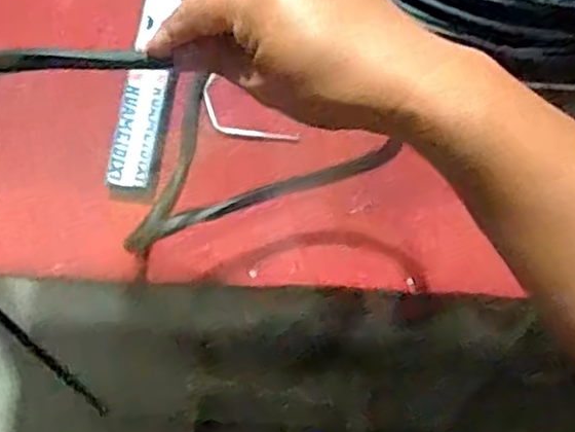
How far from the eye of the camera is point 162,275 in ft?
2.637

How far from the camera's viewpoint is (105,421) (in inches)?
61.63

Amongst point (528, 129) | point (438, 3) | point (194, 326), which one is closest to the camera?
point (528, 129)

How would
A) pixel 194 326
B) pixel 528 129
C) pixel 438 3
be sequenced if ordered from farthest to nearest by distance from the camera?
pixel 194 326 → pixel 438 3 → pixel 528 129

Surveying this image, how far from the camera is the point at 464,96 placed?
351 mm

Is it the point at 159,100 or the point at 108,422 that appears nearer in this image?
the point at 159,100

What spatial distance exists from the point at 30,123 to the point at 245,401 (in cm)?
85.3

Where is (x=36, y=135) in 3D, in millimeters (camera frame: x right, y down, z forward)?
(-293, -95, 845)

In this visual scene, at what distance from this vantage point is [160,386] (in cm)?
154.5

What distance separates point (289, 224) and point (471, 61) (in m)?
0.452

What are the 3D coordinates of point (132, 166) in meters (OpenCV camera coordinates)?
(-0.169, -0.056, 0.794)

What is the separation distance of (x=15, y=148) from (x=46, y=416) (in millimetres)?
910

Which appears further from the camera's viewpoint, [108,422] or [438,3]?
[108,422]

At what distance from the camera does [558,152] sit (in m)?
0.342

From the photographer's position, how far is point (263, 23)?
35.7 centimetres

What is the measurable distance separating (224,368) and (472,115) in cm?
125.4

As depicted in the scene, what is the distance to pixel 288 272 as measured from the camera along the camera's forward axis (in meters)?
0.789

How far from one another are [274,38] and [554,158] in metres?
0.150

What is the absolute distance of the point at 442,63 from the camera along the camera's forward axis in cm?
35.6

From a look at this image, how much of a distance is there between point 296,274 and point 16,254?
320 millimetres

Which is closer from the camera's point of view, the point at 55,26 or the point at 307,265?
the point at 307,265

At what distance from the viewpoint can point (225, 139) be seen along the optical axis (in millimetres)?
811

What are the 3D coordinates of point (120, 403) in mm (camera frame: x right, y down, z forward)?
(-349, 390, 1550)
